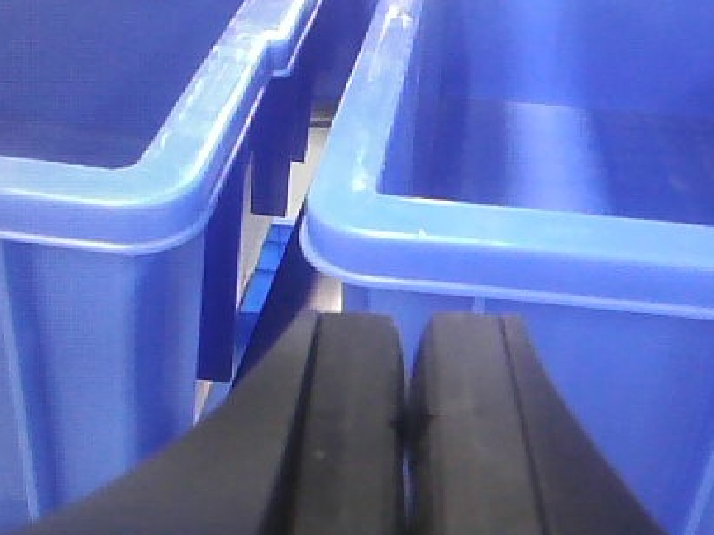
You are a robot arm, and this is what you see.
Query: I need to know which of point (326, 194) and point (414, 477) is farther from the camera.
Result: point (326, 194)
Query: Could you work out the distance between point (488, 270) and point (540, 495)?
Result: 5.0 inches
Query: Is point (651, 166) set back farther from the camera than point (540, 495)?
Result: yes
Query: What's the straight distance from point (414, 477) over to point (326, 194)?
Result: 5.2 inches
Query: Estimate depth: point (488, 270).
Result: 8.1 inches
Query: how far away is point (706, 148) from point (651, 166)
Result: 2.2 inches
